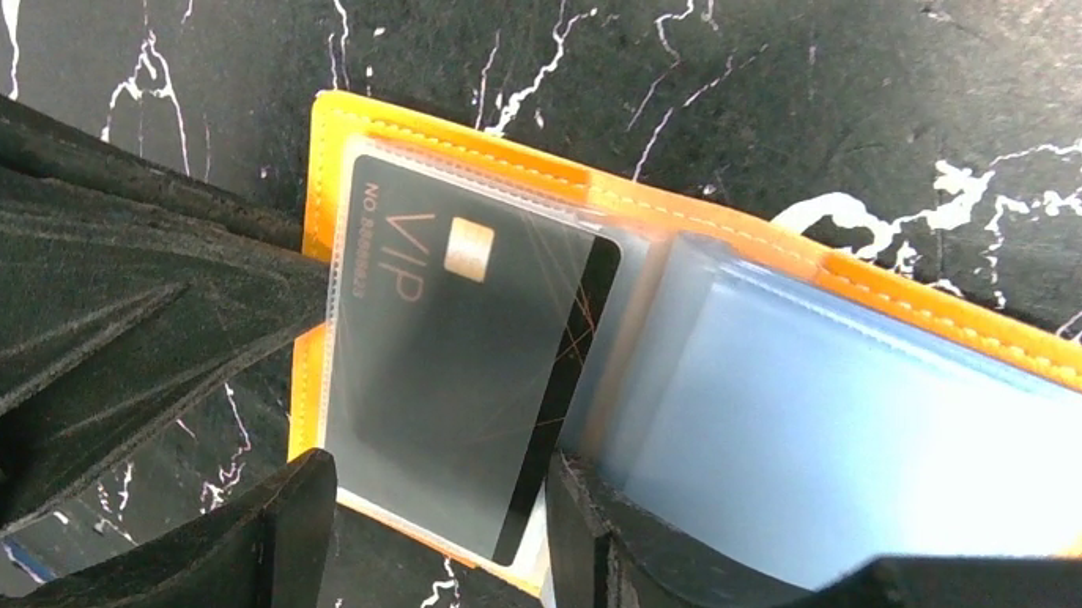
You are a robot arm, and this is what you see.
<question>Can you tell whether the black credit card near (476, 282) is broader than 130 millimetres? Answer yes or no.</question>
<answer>No</answer>
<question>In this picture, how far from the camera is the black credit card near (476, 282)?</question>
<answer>~13.0 centimetres</answer>
